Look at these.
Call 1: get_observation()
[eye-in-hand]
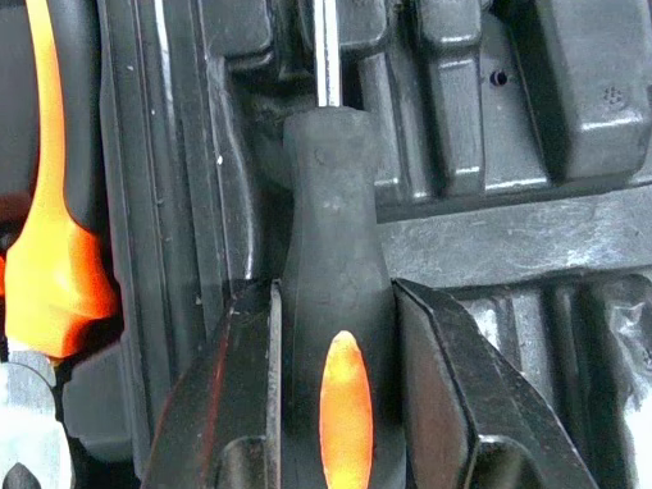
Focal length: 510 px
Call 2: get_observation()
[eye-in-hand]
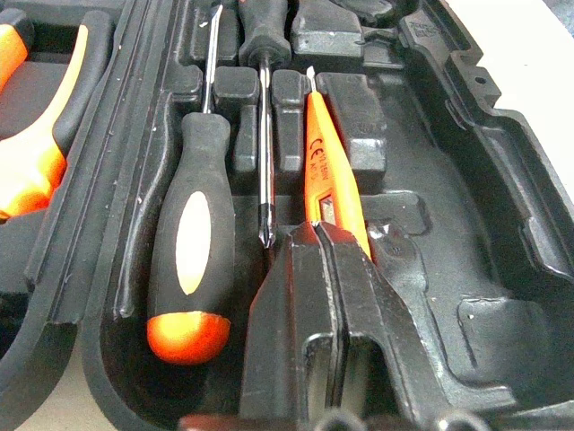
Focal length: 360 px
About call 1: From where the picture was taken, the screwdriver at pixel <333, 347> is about 8.3 cm away.
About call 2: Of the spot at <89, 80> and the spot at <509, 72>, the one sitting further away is the spot at <509, 72>.
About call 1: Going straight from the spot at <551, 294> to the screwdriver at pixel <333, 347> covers 5.0 cm.
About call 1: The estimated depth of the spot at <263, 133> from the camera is 10.5 cm.
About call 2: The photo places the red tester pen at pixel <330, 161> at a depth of 11.6 cm.
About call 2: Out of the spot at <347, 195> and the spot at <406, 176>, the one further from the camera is the spot at <406, 176>.
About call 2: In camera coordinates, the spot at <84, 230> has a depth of 9.4 cm.
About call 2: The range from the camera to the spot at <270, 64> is 15.4 cm.
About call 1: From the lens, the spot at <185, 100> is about 9.8 cm away.
